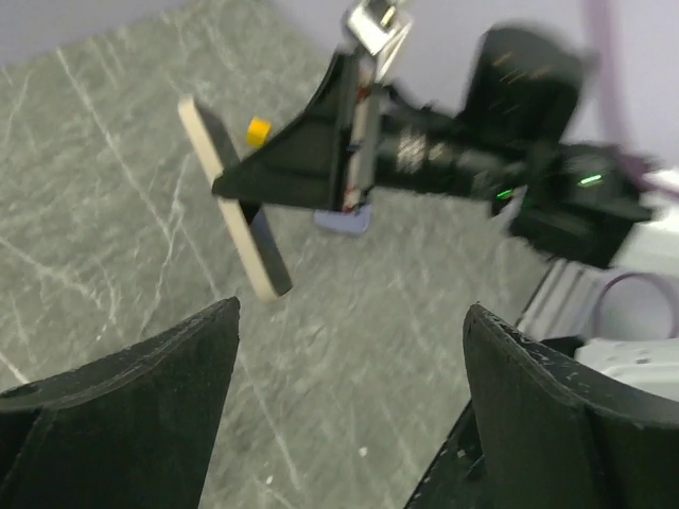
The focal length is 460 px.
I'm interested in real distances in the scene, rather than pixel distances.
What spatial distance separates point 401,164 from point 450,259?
15.23 inches

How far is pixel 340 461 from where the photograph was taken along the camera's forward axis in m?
0.499

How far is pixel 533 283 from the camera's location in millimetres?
702

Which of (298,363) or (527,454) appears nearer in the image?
(527,454)

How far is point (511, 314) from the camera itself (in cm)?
66.2

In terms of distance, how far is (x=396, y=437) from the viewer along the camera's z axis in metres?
0.530

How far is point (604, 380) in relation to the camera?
0.083 meters

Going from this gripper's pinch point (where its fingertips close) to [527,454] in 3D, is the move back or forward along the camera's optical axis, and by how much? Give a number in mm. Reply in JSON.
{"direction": "back", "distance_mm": 64}

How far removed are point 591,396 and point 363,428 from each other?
0.482 metres

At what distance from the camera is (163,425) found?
98mm

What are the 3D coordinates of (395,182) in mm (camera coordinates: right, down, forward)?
(39, -50, 319)

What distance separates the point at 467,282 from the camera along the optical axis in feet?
2.172

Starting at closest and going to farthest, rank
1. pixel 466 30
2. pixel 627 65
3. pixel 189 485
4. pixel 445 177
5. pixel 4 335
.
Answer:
pixel 189 485
pixel 445 177
pixel 4 335
pixel 627 65
pixel 466 30

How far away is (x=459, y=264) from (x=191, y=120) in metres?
0.468

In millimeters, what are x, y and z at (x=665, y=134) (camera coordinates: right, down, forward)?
(408, -151, 543)

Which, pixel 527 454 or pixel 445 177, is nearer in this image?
pixel 527 454

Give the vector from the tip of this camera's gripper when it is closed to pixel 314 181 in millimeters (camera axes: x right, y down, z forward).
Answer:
(-19, -65, 146)

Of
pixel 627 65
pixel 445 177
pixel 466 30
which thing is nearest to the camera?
pixel 445 177

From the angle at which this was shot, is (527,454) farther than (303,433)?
No

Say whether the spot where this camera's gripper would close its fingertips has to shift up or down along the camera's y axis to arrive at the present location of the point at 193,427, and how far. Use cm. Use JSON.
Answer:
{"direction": "down", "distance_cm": 2.4}

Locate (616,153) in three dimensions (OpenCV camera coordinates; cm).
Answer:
(19.3, -7.1, 30.5)

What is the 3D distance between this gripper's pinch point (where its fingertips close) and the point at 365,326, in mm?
438

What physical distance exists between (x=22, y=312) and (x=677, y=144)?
2.510ft

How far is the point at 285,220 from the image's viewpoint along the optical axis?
612mm

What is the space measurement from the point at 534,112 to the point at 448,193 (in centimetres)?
8.0

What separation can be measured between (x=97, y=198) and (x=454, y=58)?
1.700ft

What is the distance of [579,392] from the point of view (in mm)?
76
